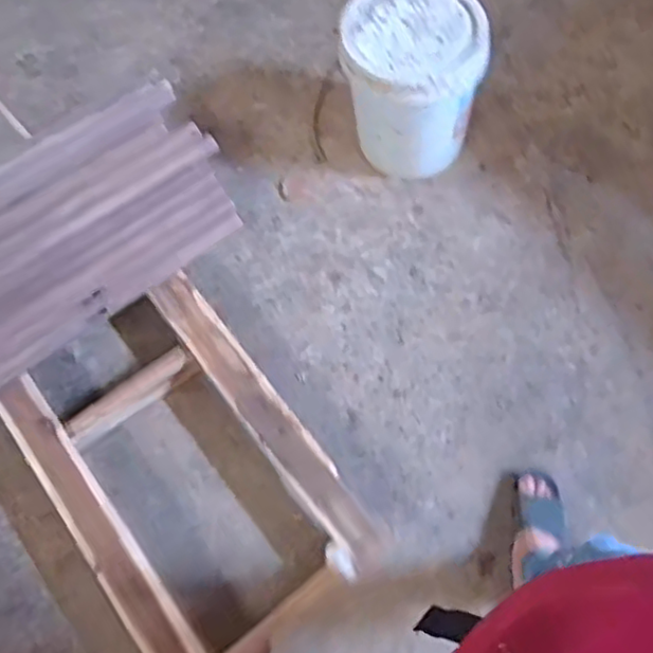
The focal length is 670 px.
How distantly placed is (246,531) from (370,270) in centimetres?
61.5

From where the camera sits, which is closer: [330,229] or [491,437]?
[491,437]

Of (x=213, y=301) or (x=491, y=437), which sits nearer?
(x=491, y=437)

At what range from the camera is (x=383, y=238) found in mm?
1555

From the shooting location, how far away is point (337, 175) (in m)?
1.628

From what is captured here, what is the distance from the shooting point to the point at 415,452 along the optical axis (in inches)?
53.00

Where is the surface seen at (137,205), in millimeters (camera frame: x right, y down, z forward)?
(-410, -264, 1511)

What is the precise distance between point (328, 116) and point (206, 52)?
43.5 cm

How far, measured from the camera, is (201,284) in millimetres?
1556

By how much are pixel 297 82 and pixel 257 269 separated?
52.3 cm

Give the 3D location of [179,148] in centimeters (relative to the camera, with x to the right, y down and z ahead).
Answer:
(-32.3, -39.4, 152.0)

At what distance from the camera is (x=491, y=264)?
1.512m

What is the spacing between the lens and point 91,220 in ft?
4.977

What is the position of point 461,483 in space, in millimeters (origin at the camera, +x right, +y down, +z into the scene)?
(268, 309, 1316)

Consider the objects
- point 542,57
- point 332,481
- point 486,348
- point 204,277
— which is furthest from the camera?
point 542,57

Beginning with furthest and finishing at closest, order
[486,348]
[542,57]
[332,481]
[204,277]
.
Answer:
[542,57], [204,277], [486,348], [332,481]

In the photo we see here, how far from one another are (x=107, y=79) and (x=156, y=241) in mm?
633

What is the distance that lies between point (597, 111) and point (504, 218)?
1.190 ft

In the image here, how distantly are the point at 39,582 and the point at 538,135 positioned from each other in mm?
1464

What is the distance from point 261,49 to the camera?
1780 millimetres

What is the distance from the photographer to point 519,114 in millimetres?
1658

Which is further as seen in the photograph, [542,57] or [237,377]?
[542,57]

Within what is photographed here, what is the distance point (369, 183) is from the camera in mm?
1614
